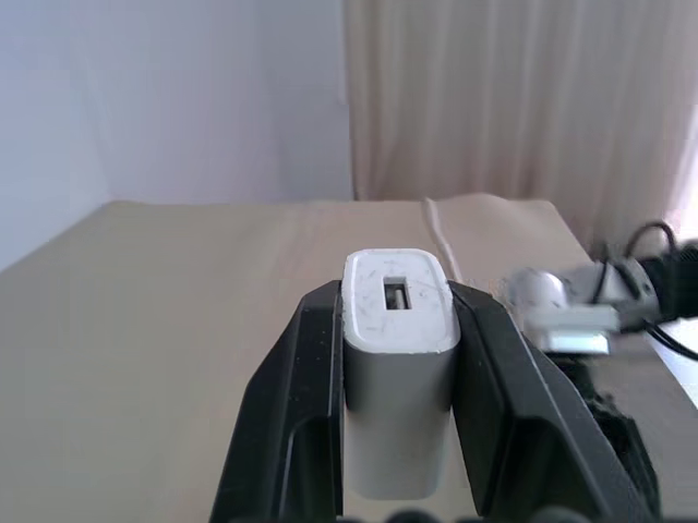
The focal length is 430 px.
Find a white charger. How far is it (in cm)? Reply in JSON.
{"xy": [398, 369], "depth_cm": 7.4}
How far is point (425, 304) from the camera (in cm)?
8.3
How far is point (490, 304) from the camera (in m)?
0.081
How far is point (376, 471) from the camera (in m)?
0.092
